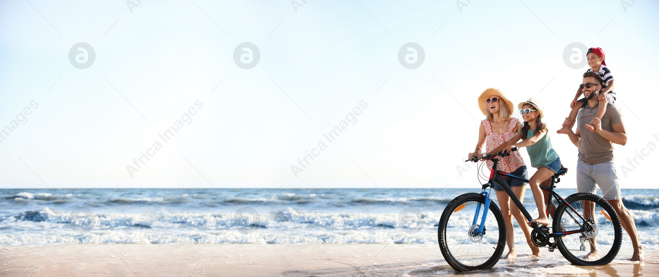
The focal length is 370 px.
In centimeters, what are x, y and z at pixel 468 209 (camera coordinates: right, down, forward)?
(120, 61, 320)

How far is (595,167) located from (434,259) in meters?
1.81

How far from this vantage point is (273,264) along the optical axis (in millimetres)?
3725

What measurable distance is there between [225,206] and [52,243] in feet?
30.0

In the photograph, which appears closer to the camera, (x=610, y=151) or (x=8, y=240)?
(x=610, y=151)

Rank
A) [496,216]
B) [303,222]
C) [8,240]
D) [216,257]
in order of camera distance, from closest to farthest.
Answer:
[496,216] → [216,257] → [8,240] → [303,222]

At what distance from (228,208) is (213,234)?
7.64 meters

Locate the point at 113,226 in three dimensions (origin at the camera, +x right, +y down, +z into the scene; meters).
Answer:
(-5.32, 2.18, 9.05)

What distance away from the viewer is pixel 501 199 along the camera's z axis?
364cm

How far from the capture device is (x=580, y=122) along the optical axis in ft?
12.3

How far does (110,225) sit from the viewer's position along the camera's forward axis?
30.9ft

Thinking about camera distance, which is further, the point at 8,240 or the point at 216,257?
the point at 8,240

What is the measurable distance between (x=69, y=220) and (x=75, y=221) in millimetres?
1231

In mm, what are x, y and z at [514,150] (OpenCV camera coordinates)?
(1583, 102, 3152)

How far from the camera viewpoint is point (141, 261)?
388cm

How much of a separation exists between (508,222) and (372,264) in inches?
56.6

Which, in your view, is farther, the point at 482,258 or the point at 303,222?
the point at 303,222

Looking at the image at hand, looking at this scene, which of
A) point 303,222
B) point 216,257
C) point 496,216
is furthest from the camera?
point 303,222

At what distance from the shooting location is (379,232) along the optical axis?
6.96 metres

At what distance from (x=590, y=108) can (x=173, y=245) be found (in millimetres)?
5255

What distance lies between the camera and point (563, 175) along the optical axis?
346 centimetres

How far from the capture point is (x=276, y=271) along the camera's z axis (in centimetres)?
337

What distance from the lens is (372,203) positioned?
14.8 m
